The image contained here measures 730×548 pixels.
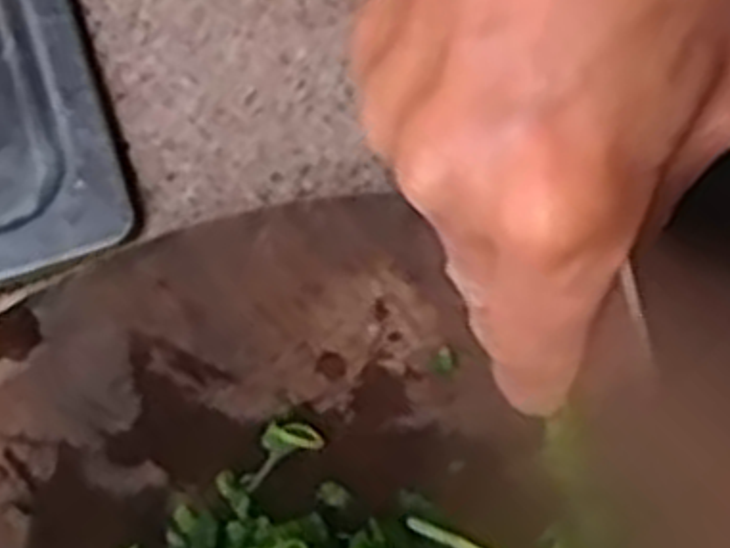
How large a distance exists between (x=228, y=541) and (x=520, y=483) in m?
0.078

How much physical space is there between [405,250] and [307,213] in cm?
2.9

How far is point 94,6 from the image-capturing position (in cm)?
46.2

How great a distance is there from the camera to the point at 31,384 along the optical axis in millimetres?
375

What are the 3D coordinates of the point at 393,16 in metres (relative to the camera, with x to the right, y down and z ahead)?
(0.005, -0.050, 0.276)

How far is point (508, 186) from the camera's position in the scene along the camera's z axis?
25.5cm

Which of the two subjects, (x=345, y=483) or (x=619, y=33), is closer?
(x=619, y=33)

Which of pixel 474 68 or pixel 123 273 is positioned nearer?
pixel 474 68

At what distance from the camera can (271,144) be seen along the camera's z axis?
448 millimetres

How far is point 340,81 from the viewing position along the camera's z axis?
458mm

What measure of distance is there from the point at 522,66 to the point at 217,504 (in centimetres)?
16.5

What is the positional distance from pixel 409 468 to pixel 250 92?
0.475ft

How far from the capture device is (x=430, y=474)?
374 millimetres

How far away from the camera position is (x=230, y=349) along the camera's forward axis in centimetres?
38.2

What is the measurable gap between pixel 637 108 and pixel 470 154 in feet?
0.099

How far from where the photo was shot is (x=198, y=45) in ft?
1.508

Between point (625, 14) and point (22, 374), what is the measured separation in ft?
0.659

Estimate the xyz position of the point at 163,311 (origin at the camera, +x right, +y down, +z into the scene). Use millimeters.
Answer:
(-55, 10, 383)

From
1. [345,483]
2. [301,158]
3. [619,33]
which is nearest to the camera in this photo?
[619,33]

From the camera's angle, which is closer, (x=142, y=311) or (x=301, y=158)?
(x=142, y=311)

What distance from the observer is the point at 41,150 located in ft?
1.487

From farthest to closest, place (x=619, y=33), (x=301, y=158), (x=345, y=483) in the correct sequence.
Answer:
(x=301, y=158)
(x=345, y=483)
(x=619, y=33)

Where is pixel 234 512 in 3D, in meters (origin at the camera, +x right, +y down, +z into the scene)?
(-0.034, 0.062, 0.366)
